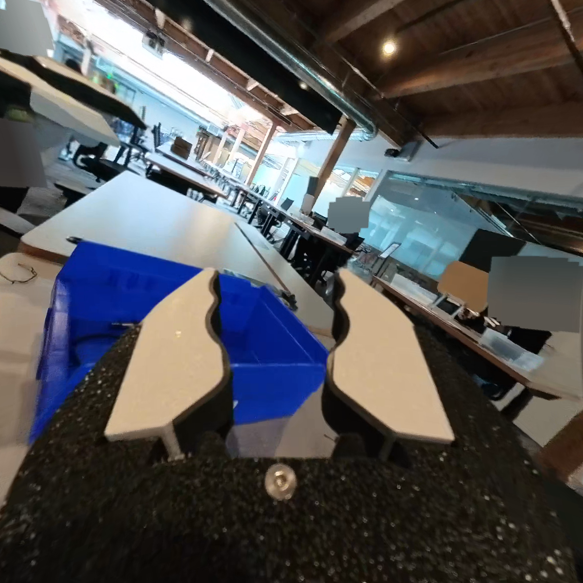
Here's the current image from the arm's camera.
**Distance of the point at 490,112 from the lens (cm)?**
About 424.3cm.

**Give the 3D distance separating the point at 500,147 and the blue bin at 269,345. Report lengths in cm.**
Around 514.8cm, point to point.

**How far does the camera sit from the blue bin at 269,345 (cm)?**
I'd say 45.0cm.

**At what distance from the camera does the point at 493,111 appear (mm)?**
About 4217mm from the camera.

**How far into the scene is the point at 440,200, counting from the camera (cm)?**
Depth: 478.4cm.

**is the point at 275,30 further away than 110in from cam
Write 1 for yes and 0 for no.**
1

